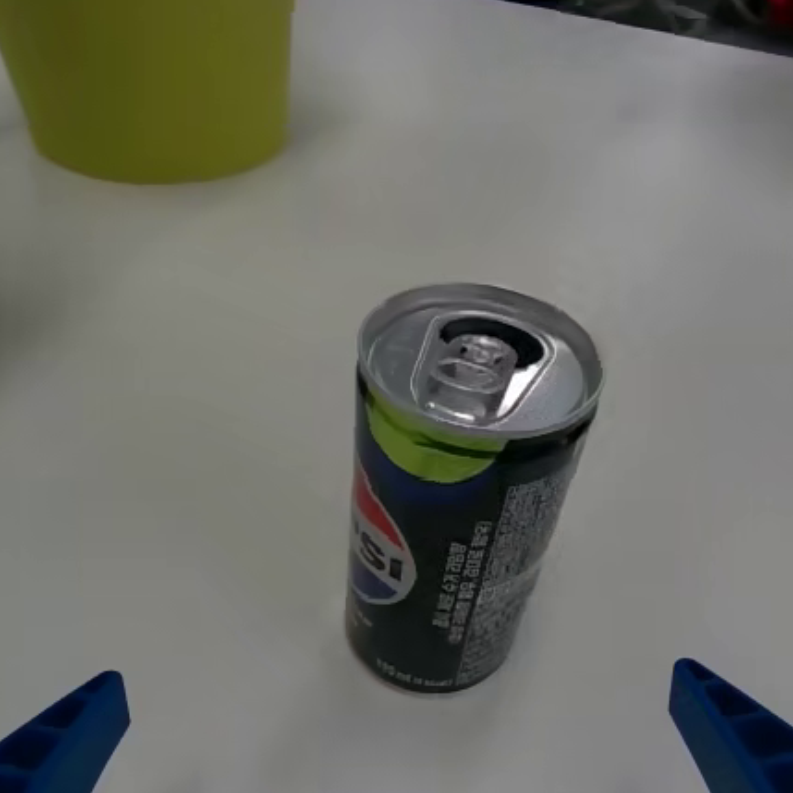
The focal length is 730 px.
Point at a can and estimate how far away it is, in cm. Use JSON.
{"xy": [468, 435], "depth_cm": 13.7}
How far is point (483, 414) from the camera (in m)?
0.141
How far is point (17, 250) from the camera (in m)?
0.357
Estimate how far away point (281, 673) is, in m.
0.212
